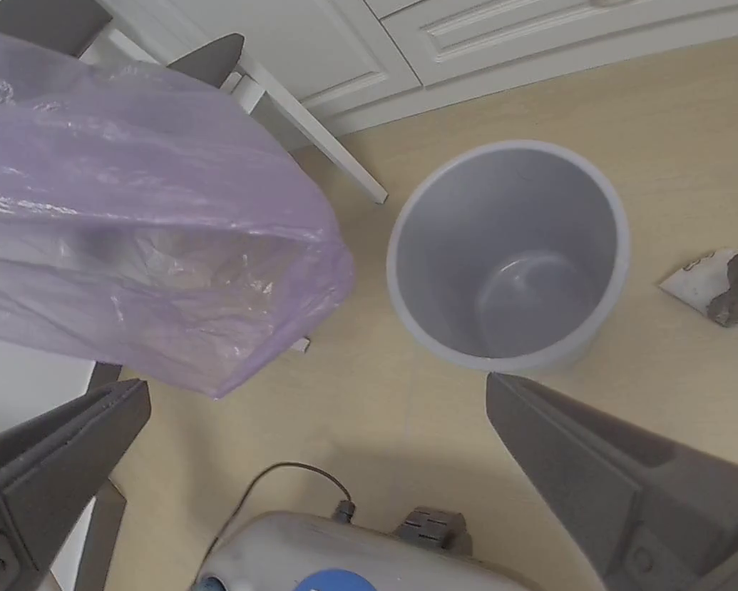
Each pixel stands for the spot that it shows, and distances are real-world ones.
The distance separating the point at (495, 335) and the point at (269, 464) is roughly 46.4 cm.
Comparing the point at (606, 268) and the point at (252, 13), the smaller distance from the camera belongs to the point at (606, 268).
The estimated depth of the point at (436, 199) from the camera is 40.7 cm.
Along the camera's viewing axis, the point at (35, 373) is 84.2 cm out.
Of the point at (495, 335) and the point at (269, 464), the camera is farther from the point at (269, 464).
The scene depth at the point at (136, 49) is 55.0 cm.
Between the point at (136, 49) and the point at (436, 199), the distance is 69.1 cm.
